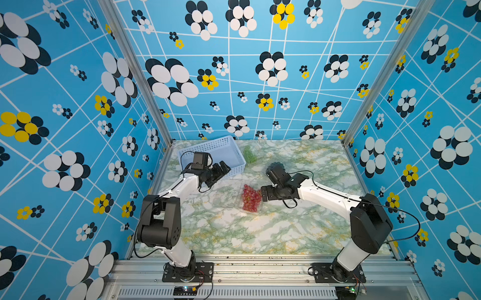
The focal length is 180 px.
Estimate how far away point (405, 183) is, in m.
0.806
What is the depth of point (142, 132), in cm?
102.6
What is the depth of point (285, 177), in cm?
69.7
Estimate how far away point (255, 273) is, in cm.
76.2
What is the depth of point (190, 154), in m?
1.132
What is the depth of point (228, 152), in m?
1.169
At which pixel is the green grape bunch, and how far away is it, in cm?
(249, 156), 112.6 cm
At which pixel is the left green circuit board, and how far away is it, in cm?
(178, 290), 73.1 cm
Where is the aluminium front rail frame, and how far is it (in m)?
(235, 278), 0.742 m
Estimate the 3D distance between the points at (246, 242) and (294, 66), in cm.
86.1
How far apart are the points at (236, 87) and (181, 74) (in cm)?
28.0
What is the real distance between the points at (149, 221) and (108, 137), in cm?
47.1
